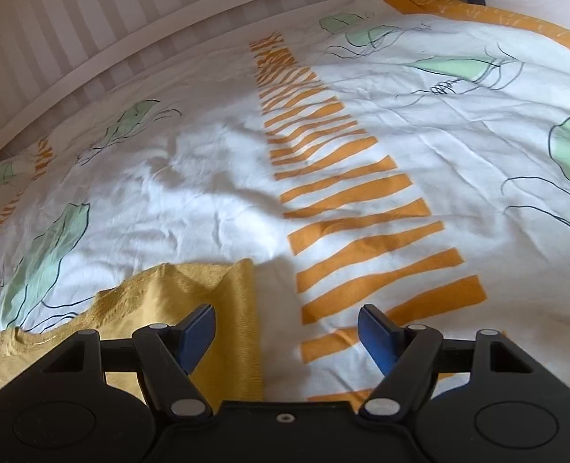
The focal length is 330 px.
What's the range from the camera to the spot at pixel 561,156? 18.4 centimetres
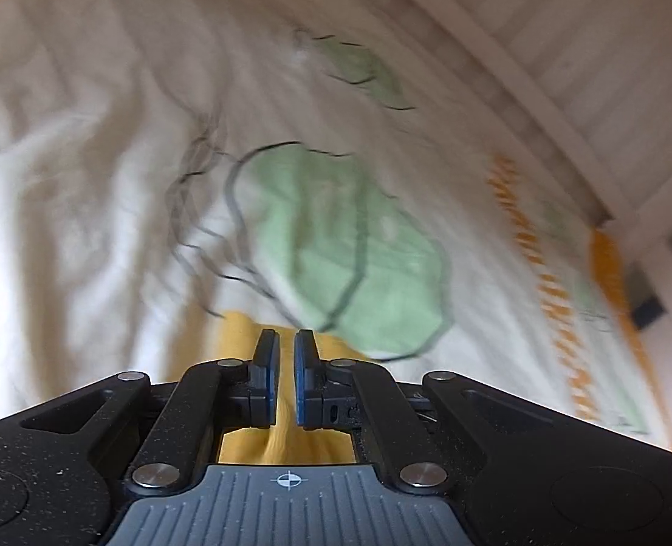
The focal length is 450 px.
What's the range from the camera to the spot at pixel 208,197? 30.5 centimetres
